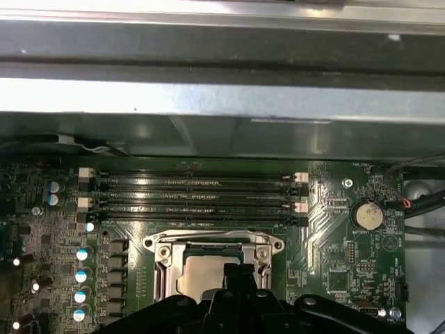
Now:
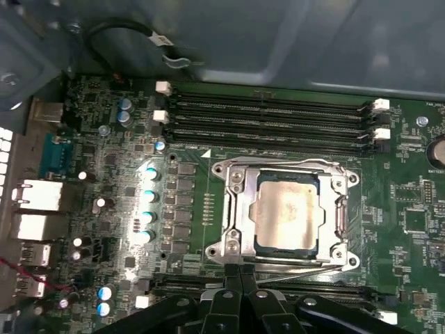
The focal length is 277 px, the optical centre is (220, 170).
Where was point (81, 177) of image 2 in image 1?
[16, 263]
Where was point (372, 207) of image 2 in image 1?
[297, 271]
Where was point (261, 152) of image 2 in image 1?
[190, 224]
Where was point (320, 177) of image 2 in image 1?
[244, 248]
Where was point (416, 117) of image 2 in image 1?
[341, 180]
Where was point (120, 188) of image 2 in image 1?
[57, 266]
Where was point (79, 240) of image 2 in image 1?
[17, 324]
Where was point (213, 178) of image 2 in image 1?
[144, 251]
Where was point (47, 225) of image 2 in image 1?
out of view
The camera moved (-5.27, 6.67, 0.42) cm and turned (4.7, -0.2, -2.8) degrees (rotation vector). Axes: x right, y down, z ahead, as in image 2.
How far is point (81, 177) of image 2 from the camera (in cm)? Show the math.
Match in image 1: (16, 263)
Lens distortion: small
Corrected for the turn = (16, 263) rotated by (-4.7, 0.2, 2.8) degrees = (6, 278)
Parallax in y = 278 − 177 = 101 px
Pixels from centre = 278 − 170 = 108 px
Depth = (focal length × move down − pixels from centre × move ahead) / parallax = (277 × 6.67 − 108 × 0.42) / 101 = (1847.59 − 45.36) / 101 = 1802.23 / 101 = 17.8 cm
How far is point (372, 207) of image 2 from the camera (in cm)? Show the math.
Match in image 1: (297, 271)
Lens distortion: small
Corrected for the turn = (297, 271) rotated by (-4.7, 0.2, 2.8) degrees = (295, 302)
Parallax in y = 302 − 207 = 95 px
Pixels from centre = 302 − 170 = 132 px
Depth = (focal length × move down − pixels from centre × move ahead) / parallax = (277 × 6.67 − 132 × 0.42) / 95 = (1847.59 − 55.44) / 95 = 1792.15 / 95 = 18.9 cm
